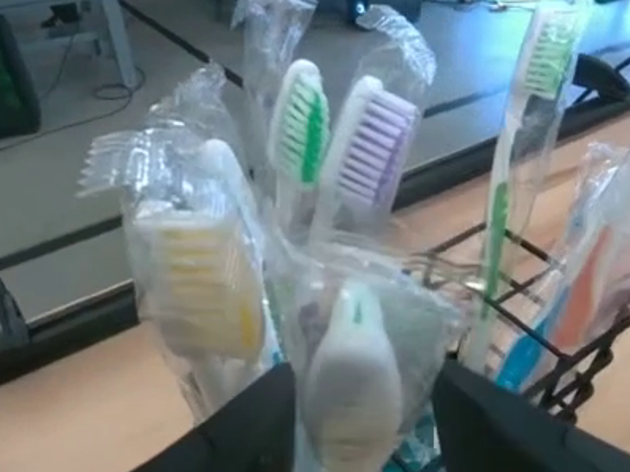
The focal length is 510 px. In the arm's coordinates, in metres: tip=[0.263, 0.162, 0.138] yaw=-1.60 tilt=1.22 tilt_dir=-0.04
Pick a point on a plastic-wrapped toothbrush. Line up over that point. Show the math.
Plastic-wrapped toothbrush: at (546, 60)
Spot straight below the gripper: (370, 371)
Offset right in the image ≈ 0.071 m
Offset up in the image ≈ 0.122 m
Image right, in the arm's axes = (cos(yaw), sin(yaw)) = (cos(-1.60), sin(-1.60)) = (-0.029, -1.000)
Image up, in the arm's axes = (-sin(yaw), cos(yaw)) = (1.000, -0.029)
Move = offset right × image right + offset up × image up = 0.071 × (-0.029, -1.000) + 0.122 × (1.000, -0.029) = (0.120, -0.075) m
Goal = tip + move = (0.263, 0.162) + (0.120, -0.075) = (0.383, 0.087) m
Distance to move = √(0.120² + (-0.075)²) = 0.142 m
Already lined up (within 0.02 m)? 0.142 ≥ 0.02, so no
